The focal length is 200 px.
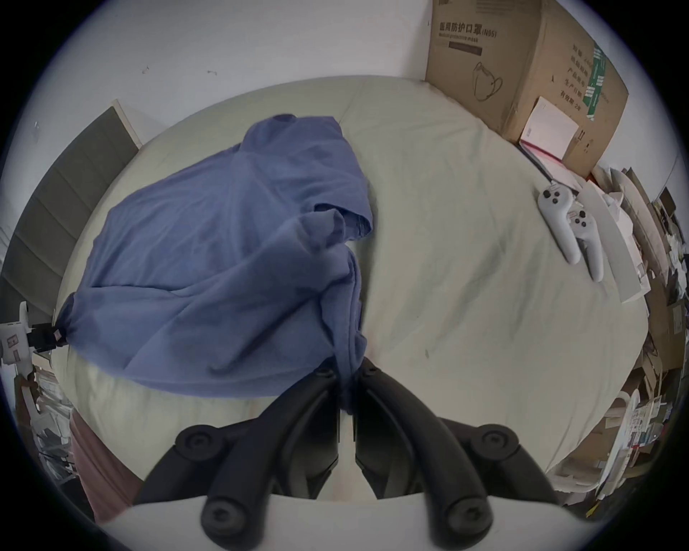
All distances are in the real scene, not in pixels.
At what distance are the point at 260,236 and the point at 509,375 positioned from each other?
263 mm

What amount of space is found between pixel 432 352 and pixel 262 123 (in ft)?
1.257

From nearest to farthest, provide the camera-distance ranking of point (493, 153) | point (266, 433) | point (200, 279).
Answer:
point (266, 433) < point (200, 279) < point (493, 153)

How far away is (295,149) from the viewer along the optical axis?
0.236 metres

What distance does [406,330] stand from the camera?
0.148 metres

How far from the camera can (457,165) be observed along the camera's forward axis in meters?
0.241

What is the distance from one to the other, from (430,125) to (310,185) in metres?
0.305

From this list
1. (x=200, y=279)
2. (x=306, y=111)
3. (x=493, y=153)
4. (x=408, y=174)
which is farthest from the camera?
(x=306, y=111)

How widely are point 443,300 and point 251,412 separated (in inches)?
7.13

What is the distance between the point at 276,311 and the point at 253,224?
96 mm

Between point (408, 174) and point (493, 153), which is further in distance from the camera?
point (493, 153)

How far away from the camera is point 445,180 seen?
0.733ft

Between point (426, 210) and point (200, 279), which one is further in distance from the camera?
point (426, 210)

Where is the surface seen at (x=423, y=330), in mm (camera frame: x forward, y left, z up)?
(147, -62, -43)

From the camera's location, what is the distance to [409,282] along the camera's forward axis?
16.5 cm

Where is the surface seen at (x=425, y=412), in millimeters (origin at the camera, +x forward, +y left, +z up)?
(59, -29, -49)

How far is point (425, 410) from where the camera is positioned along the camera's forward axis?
2.37 inches

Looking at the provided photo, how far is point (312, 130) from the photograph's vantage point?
25.1 cm

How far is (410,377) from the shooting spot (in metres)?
0.133

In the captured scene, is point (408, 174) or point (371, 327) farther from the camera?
point (408, 174)

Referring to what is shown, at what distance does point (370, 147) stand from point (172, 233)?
297 millimetres

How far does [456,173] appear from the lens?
0.760 ft

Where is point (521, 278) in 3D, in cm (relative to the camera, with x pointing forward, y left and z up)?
(16.3, -18.9, -0.3)
